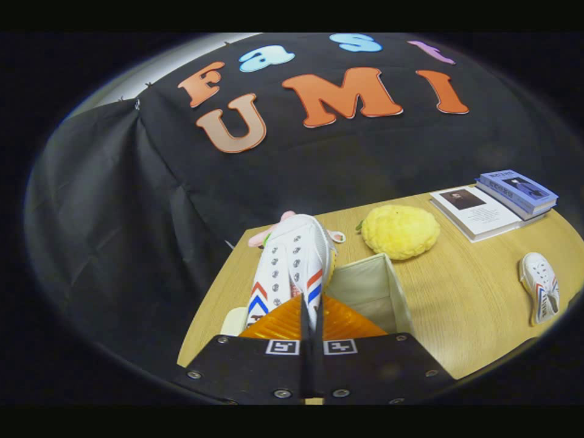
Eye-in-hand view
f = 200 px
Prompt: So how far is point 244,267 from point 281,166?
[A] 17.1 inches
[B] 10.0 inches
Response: A

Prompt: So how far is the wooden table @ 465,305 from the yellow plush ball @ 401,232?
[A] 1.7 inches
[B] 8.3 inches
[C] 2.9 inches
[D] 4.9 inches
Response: B

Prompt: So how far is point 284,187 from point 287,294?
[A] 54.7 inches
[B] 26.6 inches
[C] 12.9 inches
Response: B

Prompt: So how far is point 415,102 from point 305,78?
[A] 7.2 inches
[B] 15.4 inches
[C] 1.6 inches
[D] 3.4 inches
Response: B

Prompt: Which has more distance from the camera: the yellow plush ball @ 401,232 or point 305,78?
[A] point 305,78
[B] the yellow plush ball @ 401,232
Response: A

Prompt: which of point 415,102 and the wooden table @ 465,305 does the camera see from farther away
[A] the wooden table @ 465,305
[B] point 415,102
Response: B

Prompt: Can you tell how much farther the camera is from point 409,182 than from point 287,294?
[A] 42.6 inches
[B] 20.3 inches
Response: B

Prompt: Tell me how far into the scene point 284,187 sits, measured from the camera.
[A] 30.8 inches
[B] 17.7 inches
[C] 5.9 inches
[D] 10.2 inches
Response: A

